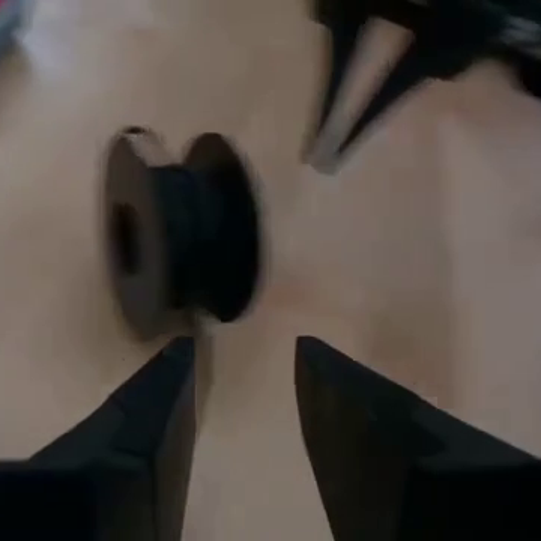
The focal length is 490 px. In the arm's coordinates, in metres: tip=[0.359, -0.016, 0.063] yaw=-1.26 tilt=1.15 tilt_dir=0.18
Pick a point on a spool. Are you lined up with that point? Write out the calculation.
Spool: at (175, 247)
Going straight down, the gripper lands at: (173, 472)
Error right in the image ≈ -0.016 m
Error up in the image ≈ 0.042 m
Image right, in the arm's axes = (cos(yaw), sin(yaw)) = (cos(-1.26), sin(-1.26)) = (0.306, -0.952)
Image up, in the arm's axes = (-sin(yaw), cos(yaw)) = (0.952, 0.306)
Move = error right · image right + error up · image up = -0.016 · (0.306, -0.952) + 0.042 · (0.952, 0.306) = (0.035, 0.028) m
New position = tip + move = (0.359, -0.016) + (0.035, 0.028) = (0.394, 0.012) m
Distance to move = √(0.035² + 0.028²) = 0.045 m
Lined up (within 0.02 m)? 0.045 ≥ 0.02, so no
